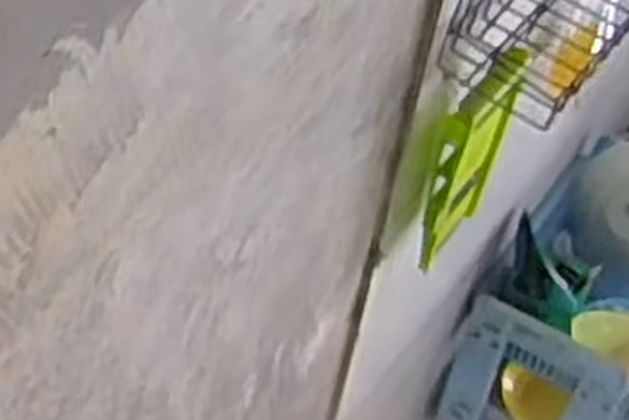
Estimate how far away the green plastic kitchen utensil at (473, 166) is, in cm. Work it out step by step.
Opposite edges: (506, 50), (422, 270)
True span: about 22.1 cm
Span in pixels = sqrt((506 - 422)^2 + (270 - 50)^2) = 235 px
Focal length: about 1140 px
Distance from the camera = focal length * true span / span in pixels = 1140 * 22.1 / 235 = 107.2 cm
